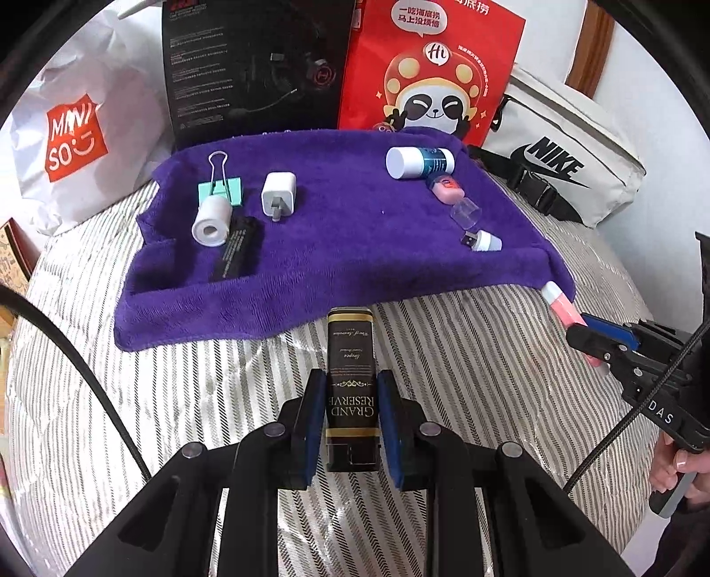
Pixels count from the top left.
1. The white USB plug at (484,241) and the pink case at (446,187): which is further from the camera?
That's the pink case.
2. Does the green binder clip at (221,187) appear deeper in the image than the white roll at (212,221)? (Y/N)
Y
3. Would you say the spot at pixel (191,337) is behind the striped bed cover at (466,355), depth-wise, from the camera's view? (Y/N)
N
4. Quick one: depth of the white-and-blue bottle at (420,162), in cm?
I'd say 25.2 cm.
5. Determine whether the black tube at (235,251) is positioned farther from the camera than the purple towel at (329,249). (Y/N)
N
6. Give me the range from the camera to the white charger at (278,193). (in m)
Estimated at 0.200 m.
